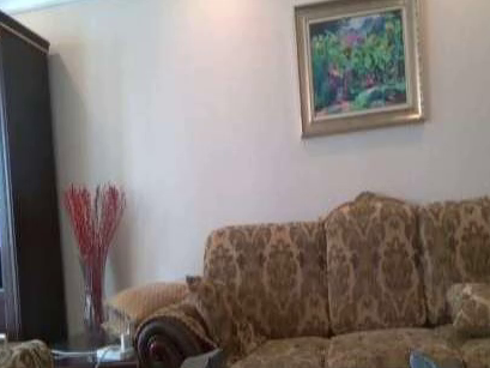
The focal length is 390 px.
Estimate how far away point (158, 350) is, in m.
1.698
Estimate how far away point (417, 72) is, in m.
2.431
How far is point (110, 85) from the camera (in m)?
2.699
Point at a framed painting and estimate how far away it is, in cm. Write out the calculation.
Position in the image: (357, 42)
Endpoints: (299, 66), (420, 58)
Size in the image = sqrt((420 - 299)^2 + (66 - 58)^2) = 121 px
Actual size: about 76.3 cm
Depth = focal length * actual size / size in the image = 390 * 76.3 / 121 = 245.9 cm
